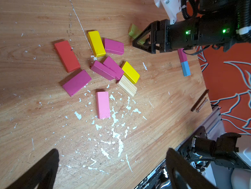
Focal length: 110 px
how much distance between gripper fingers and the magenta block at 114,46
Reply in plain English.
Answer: Distance from the fingertips to the magenta block at 114,46: 10.1 in.
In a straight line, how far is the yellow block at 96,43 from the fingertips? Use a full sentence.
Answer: The straight-line distance between the gripper tips and the yellow block at 96,43 is 9.5 in.
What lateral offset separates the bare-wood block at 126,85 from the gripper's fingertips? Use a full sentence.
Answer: The left/right displacement of the bare-wood block at 126,85 relative to the tool tip is 1.6 in to the right.
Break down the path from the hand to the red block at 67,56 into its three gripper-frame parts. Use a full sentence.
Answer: The end effector reaches the red block at 67,56 with its fingertips after moving 3.8 in to the left, 1.9 in up and 7.0 in forward.
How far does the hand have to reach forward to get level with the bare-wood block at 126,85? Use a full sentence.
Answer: The approach-axis offset between the TCP and the bare-wood block at 126,85 is 8.3 in.
